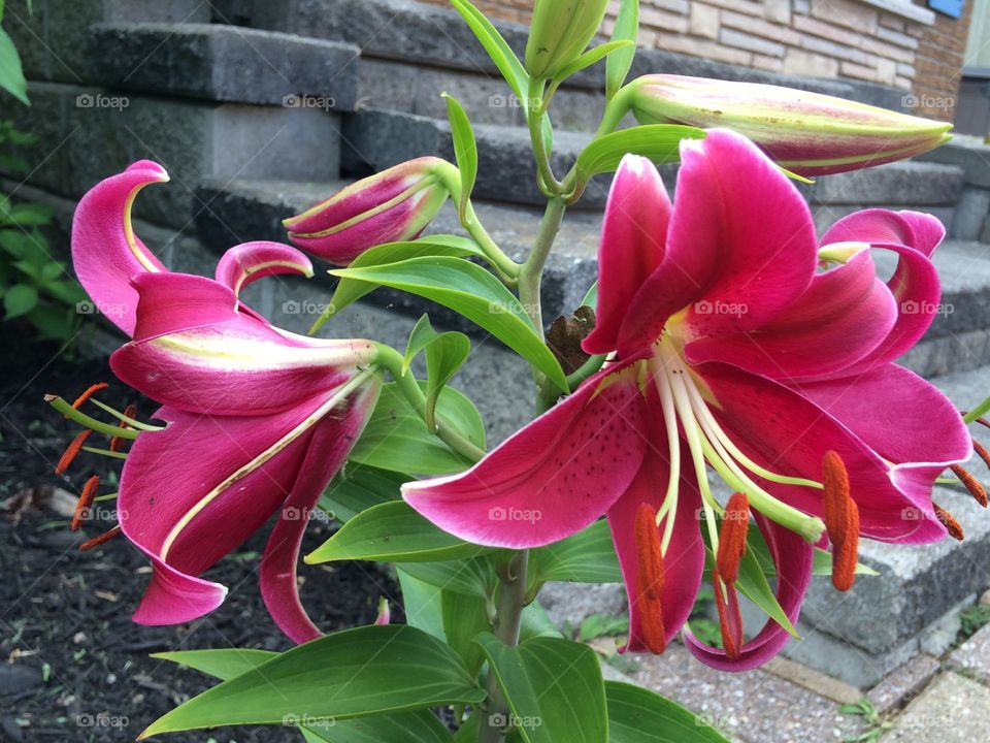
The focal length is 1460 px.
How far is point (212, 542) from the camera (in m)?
0.524
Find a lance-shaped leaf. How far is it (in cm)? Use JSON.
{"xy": [467, 302], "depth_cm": 50.7}
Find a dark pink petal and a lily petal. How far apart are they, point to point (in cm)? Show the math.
Dark pink petal: pixel (224, 352), depth ≈ 52.4 cm
Lily petal: pixel (300, 510), depth ≈ 54.5 cm
Gap in the image plane ≈ 6.4 cm
Depth gap = 54.5 - 52.4 = 2.1 cm
Total distance = √(gap in the image plane² + depth gap²) = √(6.4² + 2.1²) = 6.7 cm
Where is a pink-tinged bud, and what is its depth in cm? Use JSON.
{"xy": [789, 121], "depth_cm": 50.6}
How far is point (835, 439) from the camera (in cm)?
49.9
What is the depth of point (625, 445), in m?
0.515
